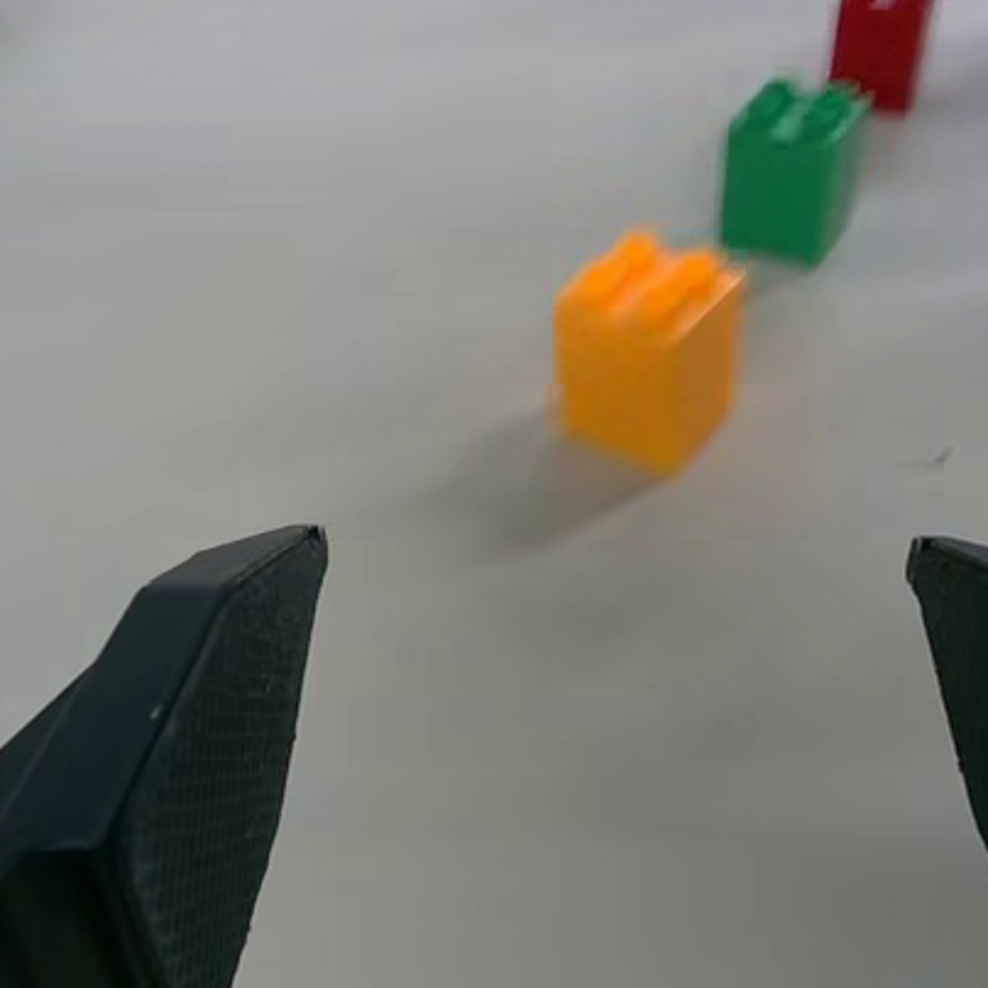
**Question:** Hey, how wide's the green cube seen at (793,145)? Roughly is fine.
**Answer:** Approximately 4 cm.

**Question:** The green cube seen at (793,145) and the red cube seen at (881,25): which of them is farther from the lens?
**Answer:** The red cube.

